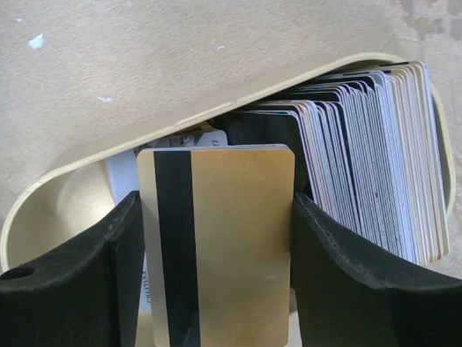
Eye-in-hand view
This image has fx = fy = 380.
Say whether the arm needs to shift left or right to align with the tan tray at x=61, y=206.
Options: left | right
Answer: left
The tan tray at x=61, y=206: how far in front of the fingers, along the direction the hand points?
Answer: 1.7 cm
